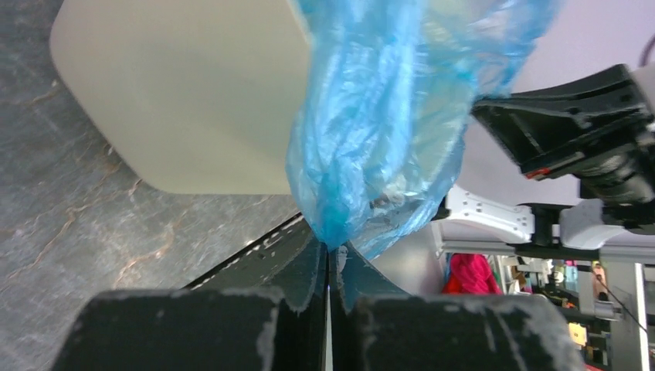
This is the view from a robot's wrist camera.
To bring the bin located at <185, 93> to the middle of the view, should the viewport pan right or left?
left
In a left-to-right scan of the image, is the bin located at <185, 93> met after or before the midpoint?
before
